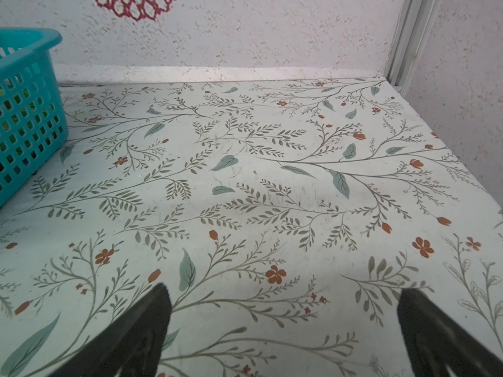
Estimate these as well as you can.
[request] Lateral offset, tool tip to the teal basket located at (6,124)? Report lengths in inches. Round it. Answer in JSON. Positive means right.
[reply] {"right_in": -10}
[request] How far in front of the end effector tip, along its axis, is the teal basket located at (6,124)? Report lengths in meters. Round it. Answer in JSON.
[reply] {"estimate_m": 0.14}
